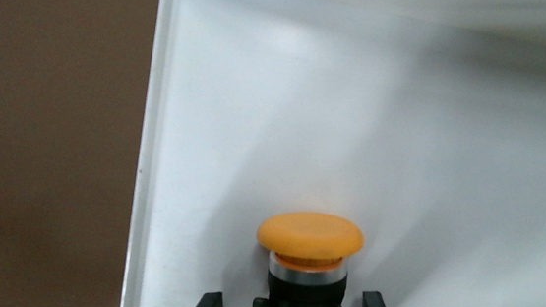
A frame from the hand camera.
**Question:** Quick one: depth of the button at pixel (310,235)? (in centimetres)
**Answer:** 14.0 cm

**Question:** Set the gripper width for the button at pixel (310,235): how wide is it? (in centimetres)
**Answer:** 2.3 cm

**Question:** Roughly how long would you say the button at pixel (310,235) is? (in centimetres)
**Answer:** 4.0 cm

